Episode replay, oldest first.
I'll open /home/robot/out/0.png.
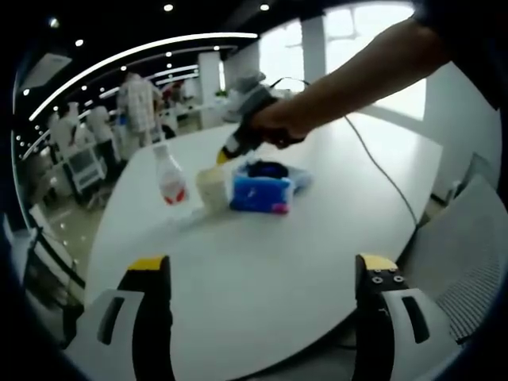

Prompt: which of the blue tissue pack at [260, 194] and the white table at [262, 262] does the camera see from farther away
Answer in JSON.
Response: {"value": "blue tissue pack"}

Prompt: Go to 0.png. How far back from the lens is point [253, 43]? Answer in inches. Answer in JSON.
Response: {"value_in": 136.5}

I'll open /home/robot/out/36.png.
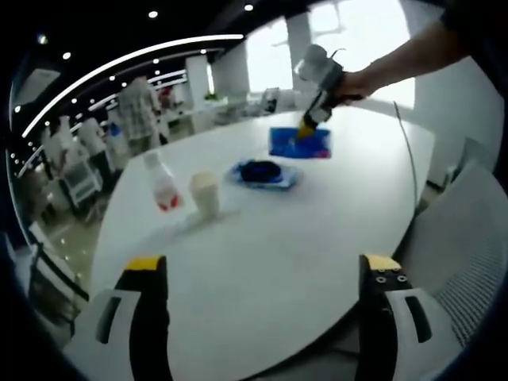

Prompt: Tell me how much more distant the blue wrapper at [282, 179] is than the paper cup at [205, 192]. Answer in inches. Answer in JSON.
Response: {"value_in": 4.9}

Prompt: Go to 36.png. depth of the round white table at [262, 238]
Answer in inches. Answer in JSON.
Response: {"value_in": 11.7}

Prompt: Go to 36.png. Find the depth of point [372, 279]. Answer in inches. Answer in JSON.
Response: {"value_in": 2.7}

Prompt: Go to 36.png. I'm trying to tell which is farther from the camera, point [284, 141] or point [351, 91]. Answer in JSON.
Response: {"value": "point [284, 141]"}

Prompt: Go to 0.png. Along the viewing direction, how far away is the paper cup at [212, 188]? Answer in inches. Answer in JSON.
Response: {"value_in": 12.5}

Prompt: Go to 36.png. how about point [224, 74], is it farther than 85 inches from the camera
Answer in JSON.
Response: {"value": true}

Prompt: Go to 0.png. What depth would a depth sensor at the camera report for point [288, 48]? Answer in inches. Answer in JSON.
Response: {"value_in": 107.2}

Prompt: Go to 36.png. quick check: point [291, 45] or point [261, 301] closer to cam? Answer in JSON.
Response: {"value": "point [261, 301]"}

